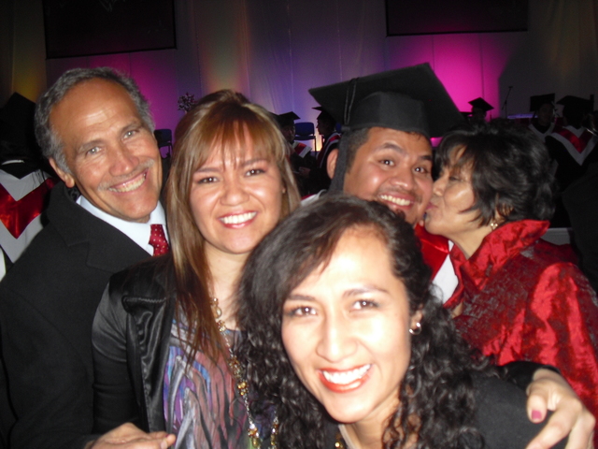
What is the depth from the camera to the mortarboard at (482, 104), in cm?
802.5
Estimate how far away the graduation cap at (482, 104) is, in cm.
802.5
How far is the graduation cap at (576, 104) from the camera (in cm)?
581.5
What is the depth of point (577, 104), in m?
5.758
